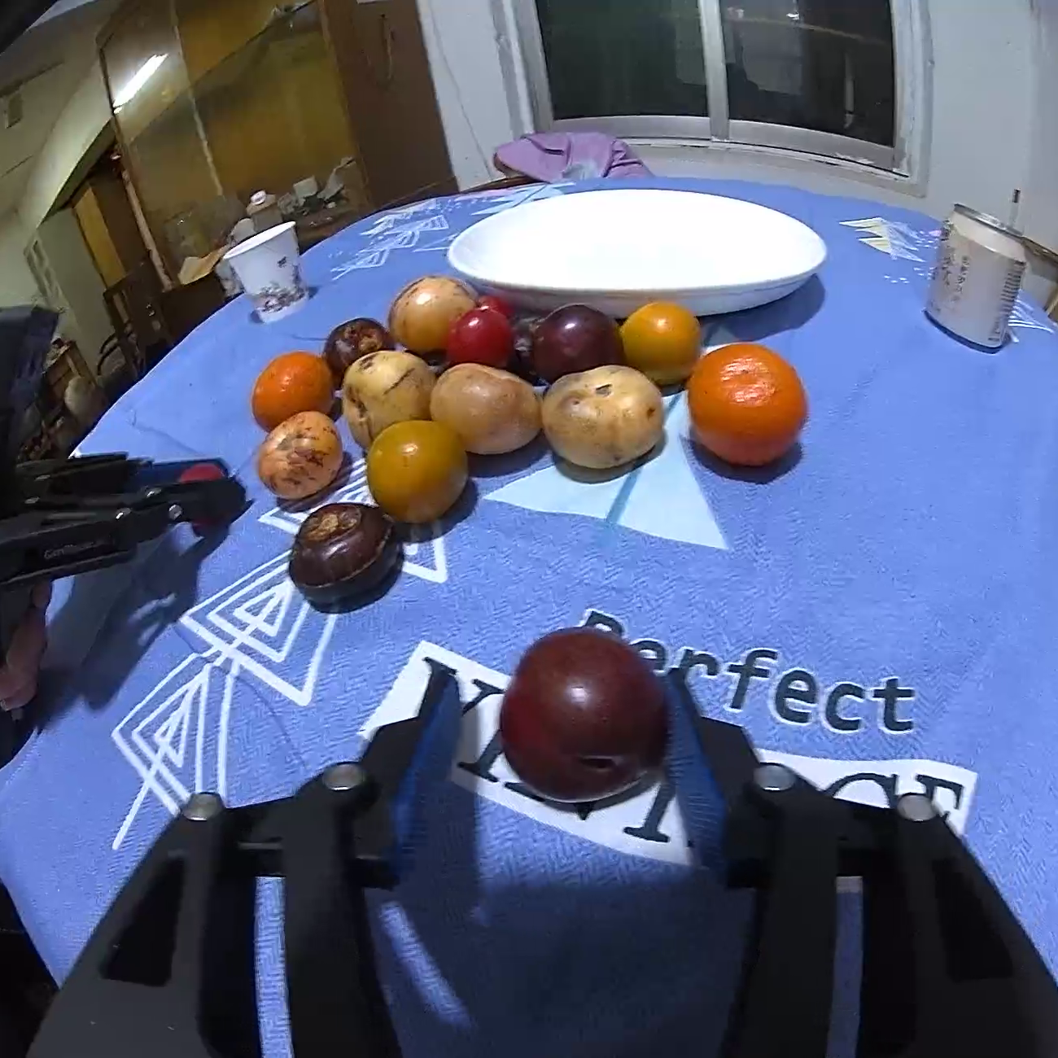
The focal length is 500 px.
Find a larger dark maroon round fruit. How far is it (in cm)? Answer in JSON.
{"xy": [583, 718], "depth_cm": 9.5}
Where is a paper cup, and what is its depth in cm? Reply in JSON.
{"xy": [266, 262], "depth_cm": 33.4}
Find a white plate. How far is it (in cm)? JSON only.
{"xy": [614, 251], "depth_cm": 32.9}
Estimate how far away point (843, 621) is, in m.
0.134
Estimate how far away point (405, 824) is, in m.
0.071
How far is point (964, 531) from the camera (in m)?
0.146
